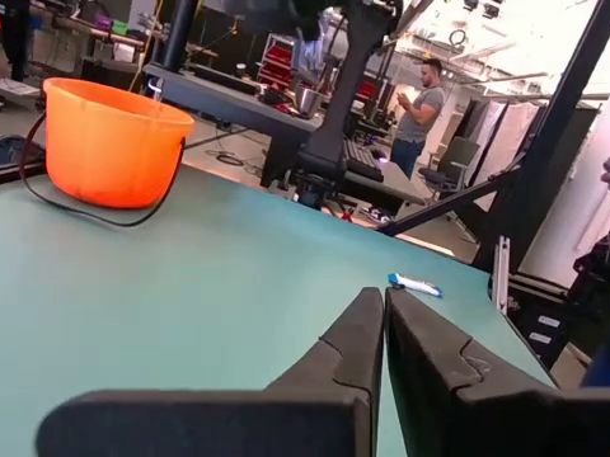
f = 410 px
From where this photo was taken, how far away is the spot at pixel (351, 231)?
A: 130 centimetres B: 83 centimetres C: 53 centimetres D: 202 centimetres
B: 83 centimetres
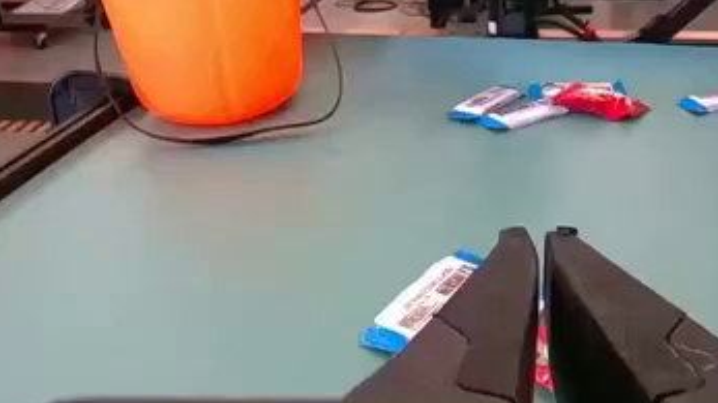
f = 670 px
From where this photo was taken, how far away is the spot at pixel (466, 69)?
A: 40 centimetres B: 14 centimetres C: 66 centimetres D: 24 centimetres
C: 66 centimetres
